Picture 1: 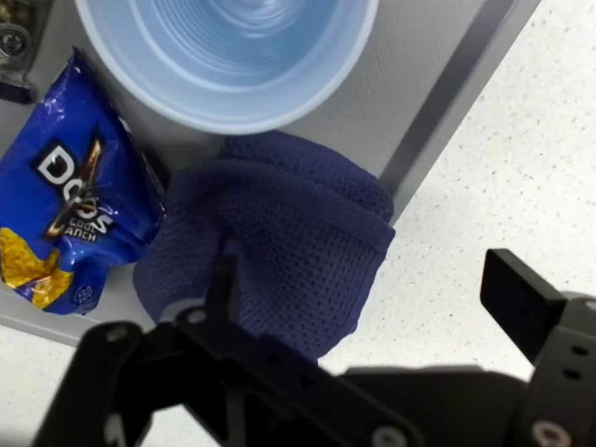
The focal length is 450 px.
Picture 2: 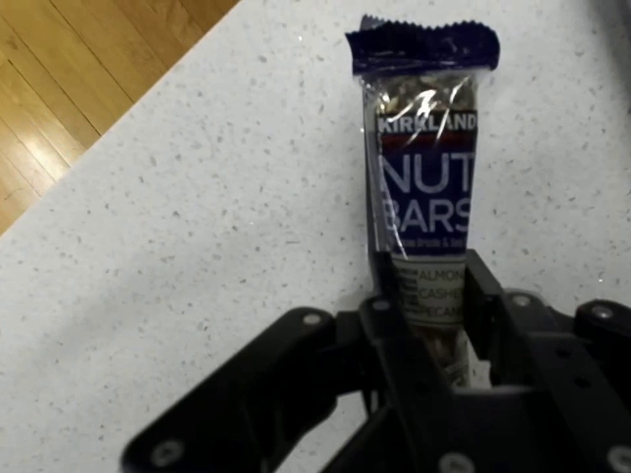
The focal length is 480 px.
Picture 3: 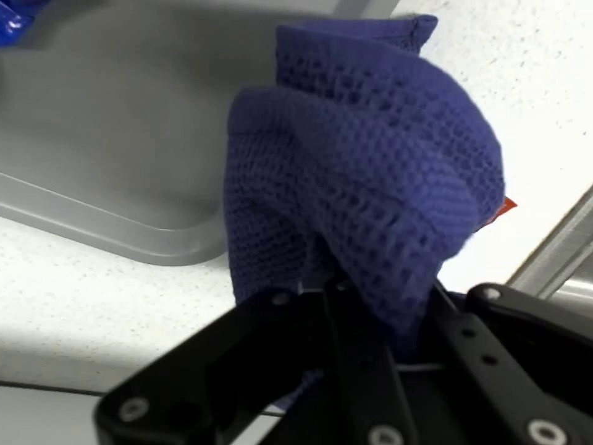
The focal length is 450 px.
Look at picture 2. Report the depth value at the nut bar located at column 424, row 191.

5.6 inches.

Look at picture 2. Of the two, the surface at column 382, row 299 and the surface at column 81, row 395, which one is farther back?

The surface at column 81, row 395.

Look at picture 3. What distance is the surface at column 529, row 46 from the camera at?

9.4 inches.

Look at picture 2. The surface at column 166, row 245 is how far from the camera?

8.9 inches.

